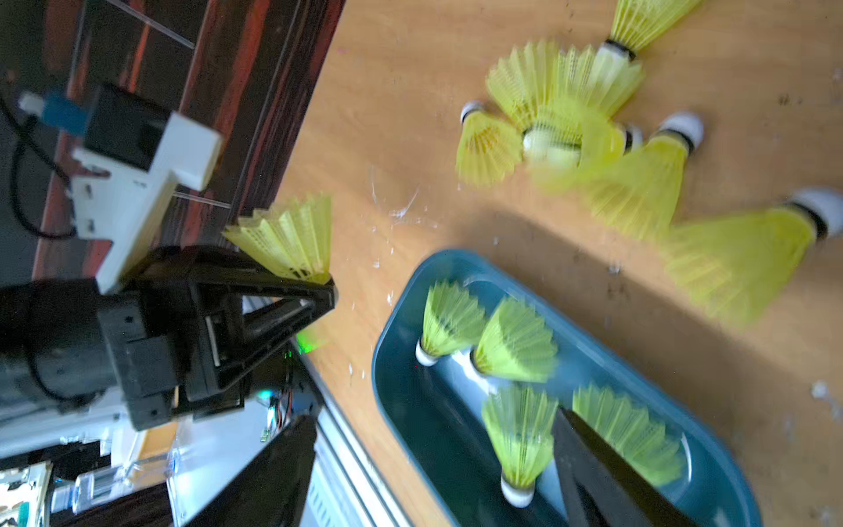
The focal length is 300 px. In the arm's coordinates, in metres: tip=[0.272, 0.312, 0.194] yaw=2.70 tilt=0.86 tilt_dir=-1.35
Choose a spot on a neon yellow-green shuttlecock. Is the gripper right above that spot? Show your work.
Neon yellow-green shuttlecock: pixel (633, 434)
Going straight down, the gripper lands at: (547, 367)
Error right in the picture ≈ 0.050 m
Error up in the picture ≈ -0.036 m
Picture right, in the arm's axes = (cos(yaw), sin(yaw)) = (cos(2.70), sin(2.70)) = (-0.904, 0.427)
Picture up, in the arm's axes = (-sin(yaw), cos(yaw)) = (-0.427, -0.904)
Move = error right · picture right + error up · picture up = 0.050 · (-0.904, 0.427) + (-0.036) · (-0.427, -0.904) = (-0.030, 0.054) m
Goal = tip + move = (0.272, 0.312) + (-0.030, 0.054) = (0.242, 0.366) m
Length of the move = √((-0.030)² + 0.054²) = 0.062 m
Lined up (within 0.02 m)? 0.062 ≥ 0.02, so no
